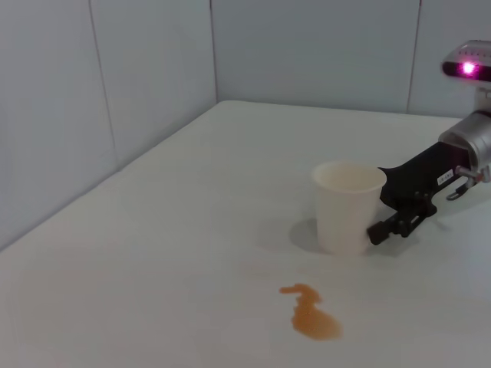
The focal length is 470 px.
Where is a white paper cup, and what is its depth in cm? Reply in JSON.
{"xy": [338, 198], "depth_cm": 43.6}
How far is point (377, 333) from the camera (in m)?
0.383
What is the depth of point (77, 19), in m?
0.572
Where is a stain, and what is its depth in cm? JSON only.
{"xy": [319, 326], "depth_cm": 39.1}
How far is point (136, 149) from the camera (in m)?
0.730
